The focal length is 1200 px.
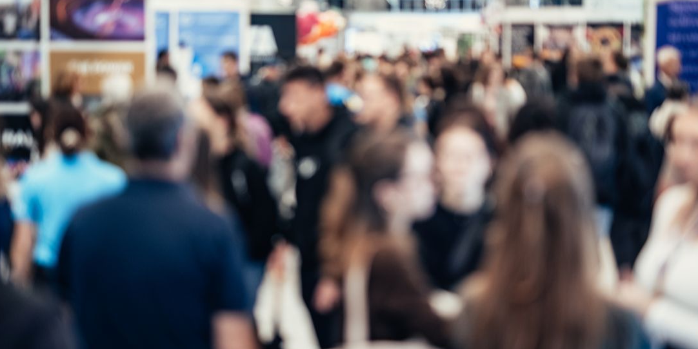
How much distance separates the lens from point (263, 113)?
34.4ft

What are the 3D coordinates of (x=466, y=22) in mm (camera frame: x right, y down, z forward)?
(4216, -5429, 43067)

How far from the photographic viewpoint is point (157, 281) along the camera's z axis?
305 cm

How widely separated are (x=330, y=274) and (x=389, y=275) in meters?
0.33

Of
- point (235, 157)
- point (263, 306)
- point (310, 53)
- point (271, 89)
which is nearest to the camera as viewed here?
point (235, 157)

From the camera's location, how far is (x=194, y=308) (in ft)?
10.0

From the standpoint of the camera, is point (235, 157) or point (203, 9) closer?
point (235, 157)

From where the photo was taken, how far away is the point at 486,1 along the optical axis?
68200 mm

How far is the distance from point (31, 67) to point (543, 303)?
20.2 feet

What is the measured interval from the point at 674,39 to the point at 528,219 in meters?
8.23

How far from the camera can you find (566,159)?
2556 millimetres

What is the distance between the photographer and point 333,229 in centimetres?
318

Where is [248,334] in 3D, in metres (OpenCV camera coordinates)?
(-0.26, 0.42, 3.15)

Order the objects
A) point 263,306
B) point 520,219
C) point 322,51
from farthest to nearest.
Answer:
point 322,51 > point 263,306 > point 520,219

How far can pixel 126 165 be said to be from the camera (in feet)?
16.5

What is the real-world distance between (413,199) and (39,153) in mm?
3152

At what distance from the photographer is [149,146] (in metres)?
3.09

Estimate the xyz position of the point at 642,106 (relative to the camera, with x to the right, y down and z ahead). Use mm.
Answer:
(1907, -445, 7812)

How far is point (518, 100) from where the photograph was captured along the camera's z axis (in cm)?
1076

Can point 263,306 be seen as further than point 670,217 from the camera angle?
Yes

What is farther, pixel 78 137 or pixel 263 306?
pixel 263 306

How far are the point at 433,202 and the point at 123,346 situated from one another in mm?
1262

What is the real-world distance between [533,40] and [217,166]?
16.6 meters
